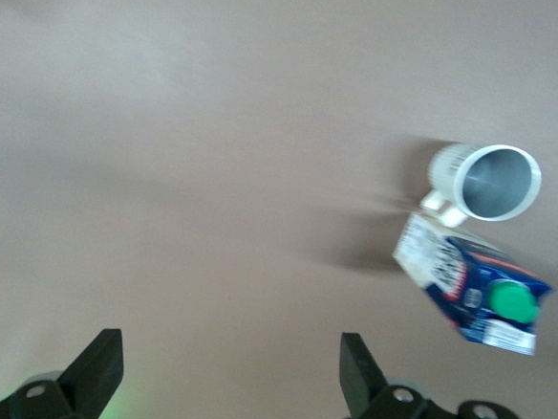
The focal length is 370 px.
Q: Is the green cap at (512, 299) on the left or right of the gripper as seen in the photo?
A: right
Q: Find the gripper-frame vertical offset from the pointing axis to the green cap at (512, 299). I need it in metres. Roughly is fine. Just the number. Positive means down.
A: 0.03
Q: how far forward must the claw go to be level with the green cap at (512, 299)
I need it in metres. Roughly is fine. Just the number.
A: 0.16
